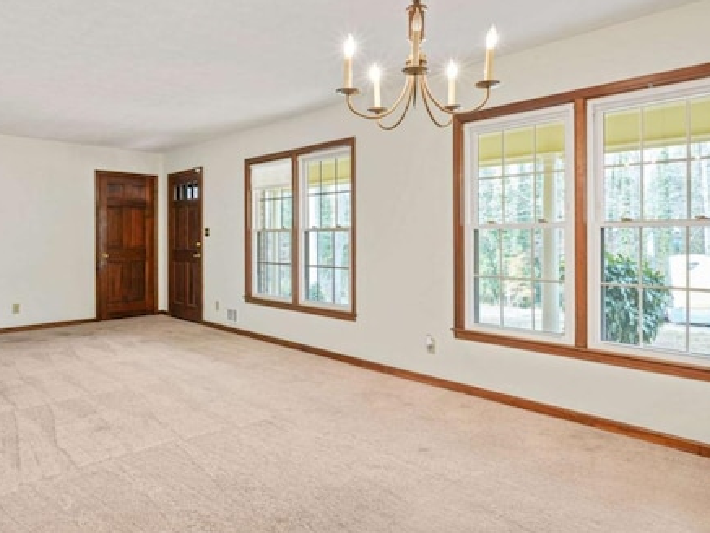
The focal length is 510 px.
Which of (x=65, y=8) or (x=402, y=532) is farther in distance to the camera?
(x=65, y=8)

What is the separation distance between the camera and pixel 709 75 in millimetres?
2861

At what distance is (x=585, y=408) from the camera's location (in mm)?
3423

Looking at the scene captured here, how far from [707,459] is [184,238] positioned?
649 cm

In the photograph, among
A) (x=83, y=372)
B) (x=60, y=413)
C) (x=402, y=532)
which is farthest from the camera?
(x=83, y=372)

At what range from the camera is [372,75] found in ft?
6.86

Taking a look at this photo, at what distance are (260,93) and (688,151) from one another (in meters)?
3.34

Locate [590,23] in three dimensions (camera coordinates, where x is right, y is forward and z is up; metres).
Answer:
(1.46, 3.12, 1.51)

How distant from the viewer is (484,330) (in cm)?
394

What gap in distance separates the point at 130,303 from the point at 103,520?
577 cm

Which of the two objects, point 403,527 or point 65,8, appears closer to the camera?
point 403,527

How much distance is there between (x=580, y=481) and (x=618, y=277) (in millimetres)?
1449

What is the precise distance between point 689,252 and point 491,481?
5.94 ft

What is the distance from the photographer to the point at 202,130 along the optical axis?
614 cm

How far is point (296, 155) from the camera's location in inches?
216

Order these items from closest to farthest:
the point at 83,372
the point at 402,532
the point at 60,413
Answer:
the point at 402,532, the point at 60,413, the point at 83,372

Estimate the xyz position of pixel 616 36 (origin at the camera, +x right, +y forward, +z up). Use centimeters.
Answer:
(165, 317, 145)

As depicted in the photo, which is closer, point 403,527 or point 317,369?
point 403,527

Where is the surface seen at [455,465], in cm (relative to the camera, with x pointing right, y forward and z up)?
(53, 281, -105)

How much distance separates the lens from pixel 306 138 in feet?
17.6

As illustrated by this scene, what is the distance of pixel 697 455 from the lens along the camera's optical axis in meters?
2.96

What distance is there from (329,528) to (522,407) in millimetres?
1971

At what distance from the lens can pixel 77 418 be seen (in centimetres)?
345
